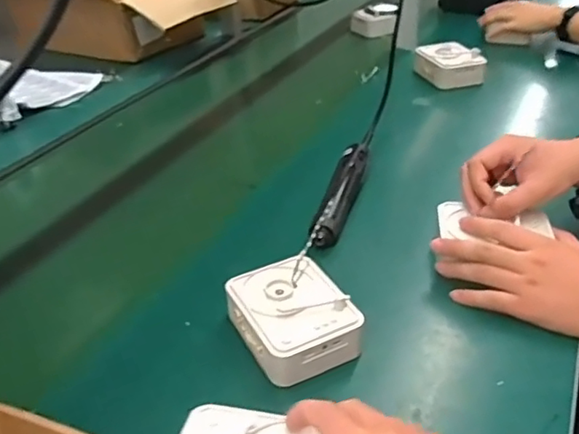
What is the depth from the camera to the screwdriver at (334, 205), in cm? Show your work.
Edge pixels: (359, 143), (296, 285)
True size across the view ≈ 19.8 cm
Apparent size = √((359 - 296)² + (285 - 143)²) = 155 px
Focal length ≈ 580 px
Distance from the camera = focal length × true size / apparent size = 580 × 19.8 / 155 = 74.1 cm
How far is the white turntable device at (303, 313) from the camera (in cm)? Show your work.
Edge pixels: (244, 342), (349, 296)
True size across the view ≈ 11.4 cm
Apparent size = √((349 - 244)² + (342 - 296)²) = 115 px
Distance from the camera = focal length × true size / apparent size = 580 × 11.4 / 115 = 57.5 cm
